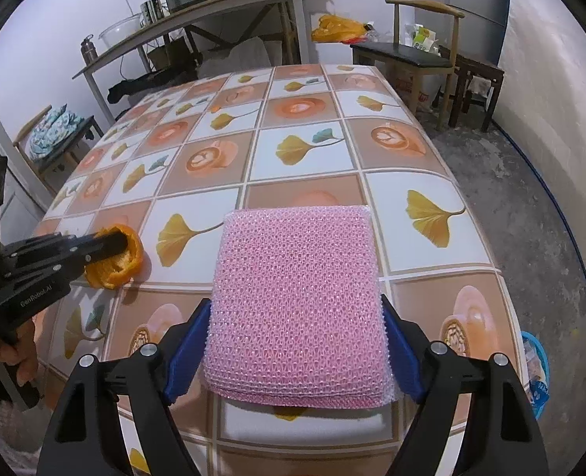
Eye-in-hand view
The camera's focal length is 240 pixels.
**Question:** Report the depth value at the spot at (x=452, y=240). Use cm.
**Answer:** about 14.3 cm

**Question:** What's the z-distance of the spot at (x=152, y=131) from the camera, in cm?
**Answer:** about 32.1 cm

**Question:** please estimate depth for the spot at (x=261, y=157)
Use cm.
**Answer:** about 22.2 cm

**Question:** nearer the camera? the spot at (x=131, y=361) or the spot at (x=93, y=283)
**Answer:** the spot at (x=131, y=361)

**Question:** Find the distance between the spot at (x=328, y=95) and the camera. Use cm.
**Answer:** about 28.8 cm

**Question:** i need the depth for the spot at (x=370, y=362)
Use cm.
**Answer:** about 8.3 cm

